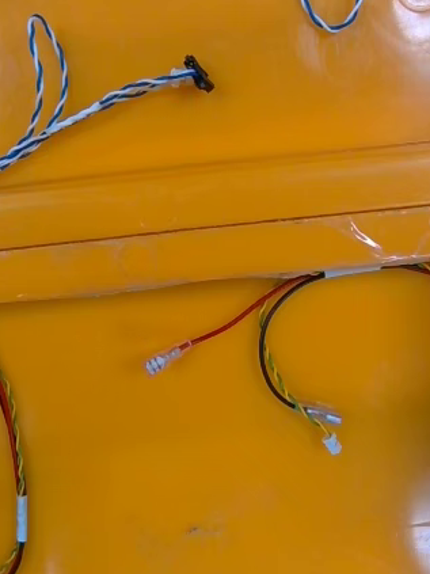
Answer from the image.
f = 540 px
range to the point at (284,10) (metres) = 0.209
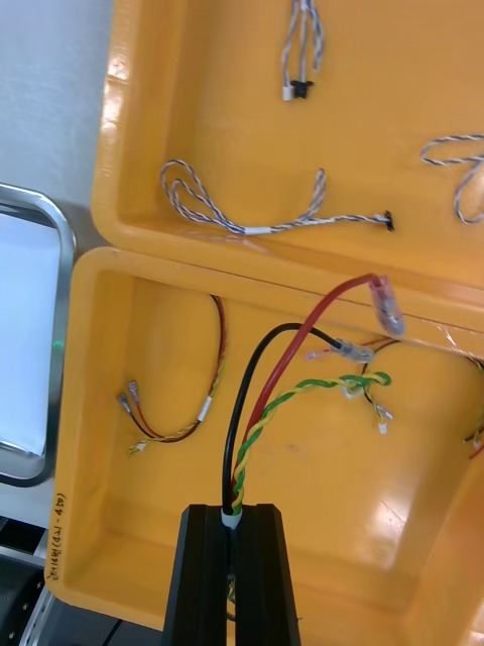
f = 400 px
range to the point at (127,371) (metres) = 0.341
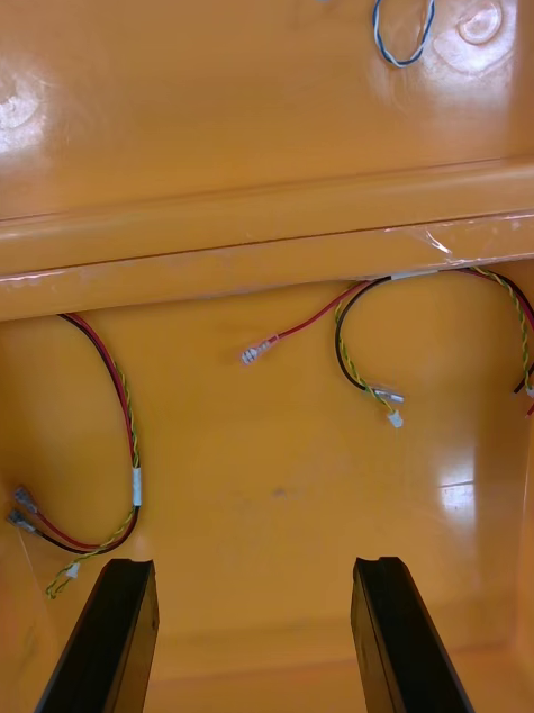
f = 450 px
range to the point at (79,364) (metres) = 0.223
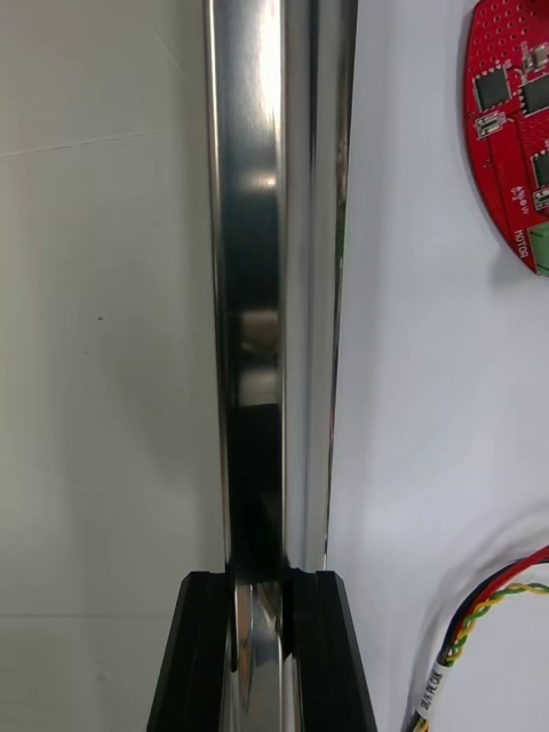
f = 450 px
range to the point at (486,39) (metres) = 0.084
